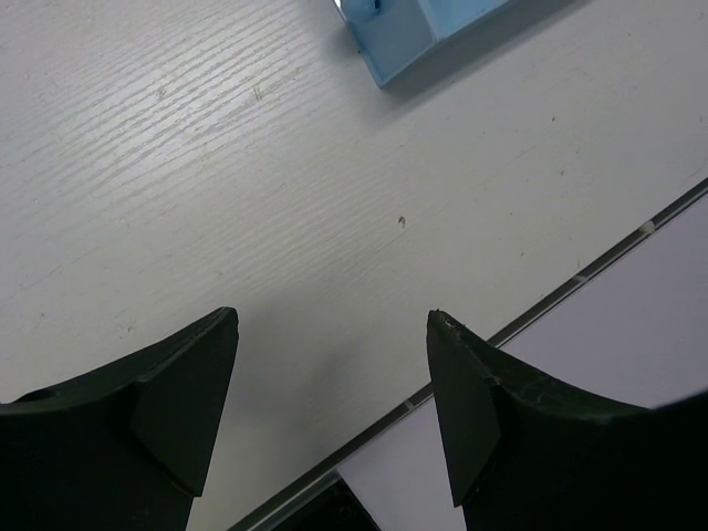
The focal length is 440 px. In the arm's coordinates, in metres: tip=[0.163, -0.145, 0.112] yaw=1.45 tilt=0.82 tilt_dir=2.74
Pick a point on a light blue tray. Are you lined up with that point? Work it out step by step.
Light blue tray: at (394, 32)
Where the gripper would land if lowered straight down: (286, 279)
Gap right in the image ~ 0.046 m
Gap up in the image ~ 0.122 m
Image right, in the arm's axes = (cos(yaw), sin(yaw)) = (cos(1.45), sin(1.45)) = (0.121, 0.993)
Image up, in the arm's axes = (-sin(yaw), cos(yaw)) = (-0.993, 0.121)
Move = gap right * image right + gap up * image up = 0.046 * (0.121, 0.993) + 0.122 * (-0.993, 0.121) = (-0.116, 0.060) m
Target = tip + move = (0.163, -0.145) + (-0.116, 0.060) = (0.047, -0.085) m
Distance to move = sqrt((-0.116)**2 + 0.060**2) = 0.131 m
Lined up (within 0.02 m)? 0.131 >= 0.02, so no
